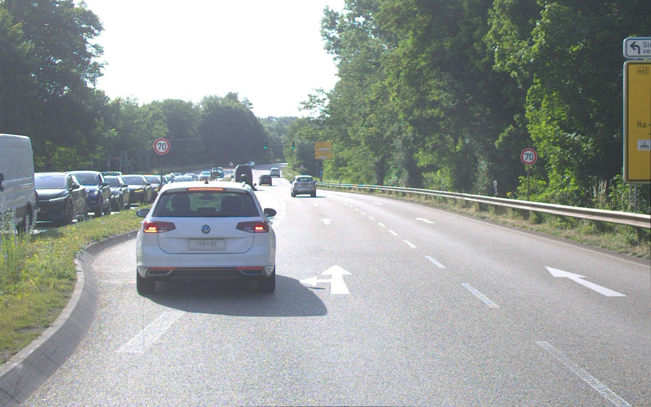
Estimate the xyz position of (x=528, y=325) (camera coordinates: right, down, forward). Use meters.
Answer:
(2.11, 1.29, 11.98)

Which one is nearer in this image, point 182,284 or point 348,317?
point 348,317

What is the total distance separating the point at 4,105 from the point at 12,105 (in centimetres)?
48

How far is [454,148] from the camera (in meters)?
77.9

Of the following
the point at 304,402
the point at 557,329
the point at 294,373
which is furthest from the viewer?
the point at 557,329

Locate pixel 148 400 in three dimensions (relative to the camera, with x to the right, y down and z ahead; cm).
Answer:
(-119, 135, 788)

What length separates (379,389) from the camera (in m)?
8.38

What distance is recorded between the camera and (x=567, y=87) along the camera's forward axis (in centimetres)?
3832

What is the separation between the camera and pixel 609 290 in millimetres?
15752

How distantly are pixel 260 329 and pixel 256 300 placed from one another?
279 centimetres

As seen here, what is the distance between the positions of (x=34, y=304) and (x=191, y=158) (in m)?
31.5

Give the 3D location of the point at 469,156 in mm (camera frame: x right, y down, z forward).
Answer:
(8782, -2568, 69982)

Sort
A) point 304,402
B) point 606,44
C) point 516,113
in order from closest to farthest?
point 304,402
point 606,44
point 516,113

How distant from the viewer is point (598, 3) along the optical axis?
4198 cm

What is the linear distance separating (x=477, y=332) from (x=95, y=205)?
25.4m

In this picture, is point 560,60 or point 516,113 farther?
point 516,113

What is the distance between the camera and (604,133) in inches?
1597

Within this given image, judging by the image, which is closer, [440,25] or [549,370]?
[549,370]

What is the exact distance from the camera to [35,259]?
683 inches

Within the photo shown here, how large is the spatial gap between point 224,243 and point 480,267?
7.01 metres

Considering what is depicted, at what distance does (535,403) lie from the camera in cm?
786

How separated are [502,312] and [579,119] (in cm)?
3206

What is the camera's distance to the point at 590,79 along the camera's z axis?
38.1 metres
